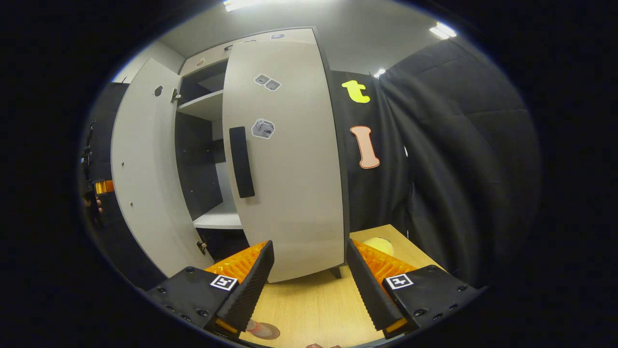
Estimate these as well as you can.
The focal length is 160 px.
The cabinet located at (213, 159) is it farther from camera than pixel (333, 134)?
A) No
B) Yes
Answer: B
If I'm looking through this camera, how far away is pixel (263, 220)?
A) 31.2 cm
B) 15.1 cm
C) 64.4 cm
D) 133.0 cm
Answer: A
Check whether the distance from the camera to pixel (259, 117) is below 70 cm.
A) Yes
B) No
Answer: A
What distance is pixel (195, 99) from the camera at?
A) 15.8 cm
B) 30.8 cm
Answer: B
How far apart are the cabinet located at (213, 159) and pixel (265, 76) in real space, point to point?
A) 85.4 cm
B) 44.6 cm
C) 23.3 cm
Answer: B
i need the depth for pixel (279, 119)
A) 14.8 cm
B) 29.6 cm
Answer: B
